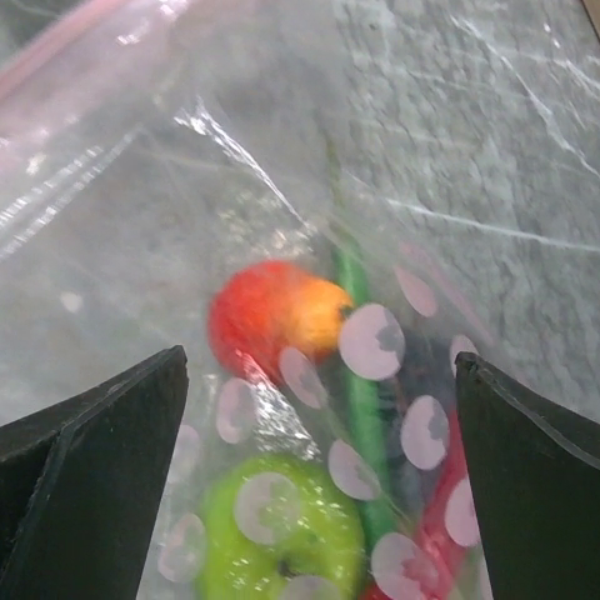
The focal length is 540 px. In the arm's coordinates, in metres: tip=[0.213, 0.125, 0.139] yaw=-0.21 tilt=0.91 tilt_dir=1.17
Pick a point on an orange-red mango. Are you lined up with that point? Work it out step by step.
Orange-red mango: pixel (273, 319)
Going straight down, the gripper lands at: (284, 347)
Error right in the image: about -0.003 m
Error up in the image: about 0.011 m
Image right, in the arm's axes = (cos(yaw), sin(yaw)) = (cos(-0.21), sin(-0.21)) = (0.978, -0.208)
Image up, in the arm's axes = (-sin(yaw), cos(yaw)) = (0.208, 0.978)
Move = error right * image right + error up * image up = -0.003 * (0.978, -0.208) + 0.011 * (0.208, 0.978) = (-0.001, 0.011) m
Target = tip + move = (0.213, 0.125) + (-0.001, 0.011) = (0.212, 0.136) m
Length of the move = sqrt((-0.001)^2 + 0.011^2) = 0.011 m
Lined up (within 0.02 m)? 0.011 < 0.02, so yes
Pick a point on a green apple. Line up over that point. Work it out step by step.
Green apple: pixel (279, 538)
Going straight down, the gripper lands at: (284, 347)
Error right in the image: about -0.003 m
Error up in the image: about -0.073 m
Image right, in the arm's axes = (cos(yaw), sin(yaw)) = (cos(-0.21), sin(-0.21)) = (0.978, -0.208)
Image up, in the arm's axes = (-sin(yaw), cos(yaw)) = (0.208, 0.978)
Move = error right * image right + error up * image up = -0.003 * (0.978, -0.208) + (-0.073) * (0.208, 0.978) = (-0.018, -0.071) m
Target = tip + move = (0.213, 0.125) + (-0.018, -0.071) = (0.195, 0.054) m
Length of the move = sqrt((-0.018)^2 + (-0.071)^2) = 0.073 m
Lined up to begin with (within 0.02 m)? 0.073 >= 0.02, so no
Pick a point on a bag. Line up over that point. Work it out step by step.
Bag: pixel (173, 225)
Going straight down, the gripper lands at: (284, 347)
Error right in the image: about -0.047 m
Error up in the image: about 0.056 m
Image right, in the arm's axes = (cos(yaw), sin(yaw)) = (cos(-0.21), sin(-0.21)) = (0.978, -0.208)
Image up, in the arm's axes = (-sin(yaw), cos(yaw)) = (0.208, 0.978)
Move = error right * image right + error up * image up = -0.047 * (0.978, -0.208) + 0.056 * (0.208, 0.978) = (-0.034, 0.065) m
Target = tip + move = (0.213, 0.125) + (-0.034, 0.065) = (0.179, 0.190) m
Length of the move = sqrt((-0.034)^2 + 0.065^2) = 0.073 m
Lined up to begin with (within 0.02 m)? 0.073 >= 0.02, so no
